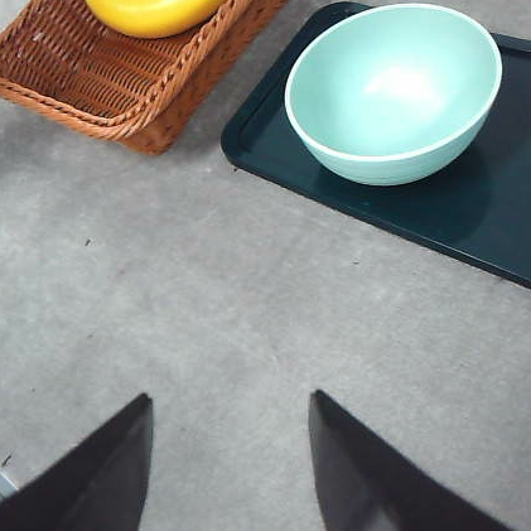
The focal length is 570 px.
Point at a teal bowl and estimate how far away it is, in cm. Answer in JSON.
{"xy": [390, 92], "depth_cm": 38.3}
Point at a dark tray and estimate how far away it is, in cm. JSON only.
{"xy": [525, 207], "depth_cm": 32.9}
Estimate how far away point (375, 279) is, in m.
0.340
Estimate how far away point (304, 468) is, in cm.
30.2
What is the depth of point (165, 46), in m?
0.482
